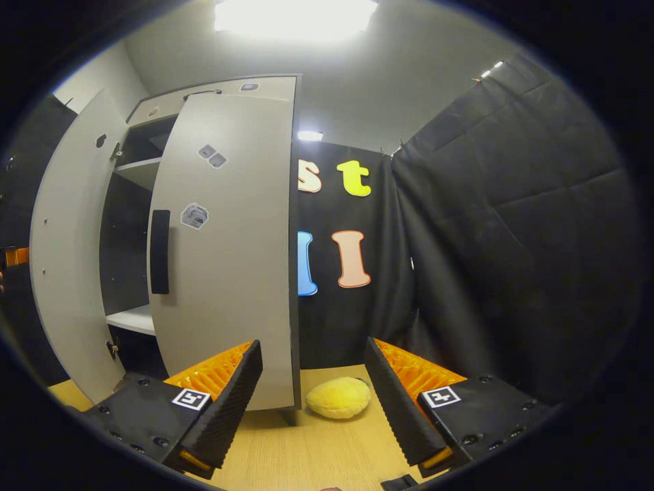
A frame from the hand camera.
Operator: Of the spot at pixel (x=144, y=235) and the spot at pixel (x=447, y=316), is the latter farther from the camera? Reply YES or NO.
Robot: YES
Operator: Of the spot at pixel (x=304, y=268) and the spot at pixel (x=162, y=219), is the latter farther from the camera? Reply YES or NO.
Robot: NO
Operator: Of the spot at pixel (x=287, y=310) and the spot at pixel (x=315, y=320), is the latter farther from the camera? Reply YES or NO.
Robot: YES
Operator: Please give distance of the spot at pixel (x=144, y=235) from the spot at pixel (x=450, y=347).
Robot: 126.9 cm
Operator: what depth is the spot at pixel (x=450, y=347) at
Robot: 71.8 cm
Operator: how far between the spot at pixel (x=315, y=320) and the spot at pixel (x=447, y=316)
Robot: 57.7 cm
